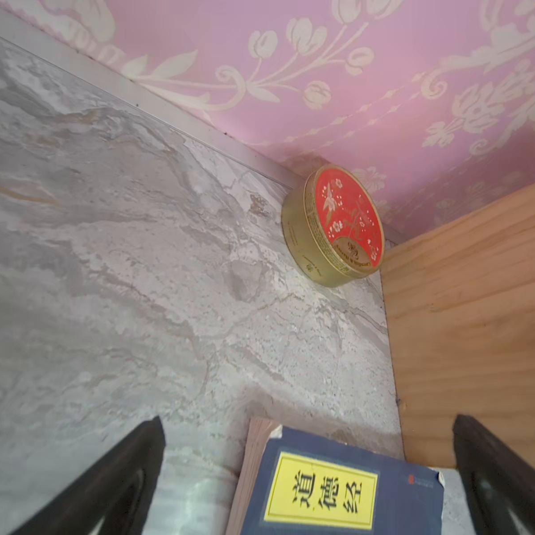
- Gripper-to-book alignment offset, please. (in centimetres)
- right by 0.3 centimetres / down by 11.4 centimetres
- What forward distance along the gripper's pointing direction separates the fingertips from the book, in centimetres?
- roughly 4.6 centimetres
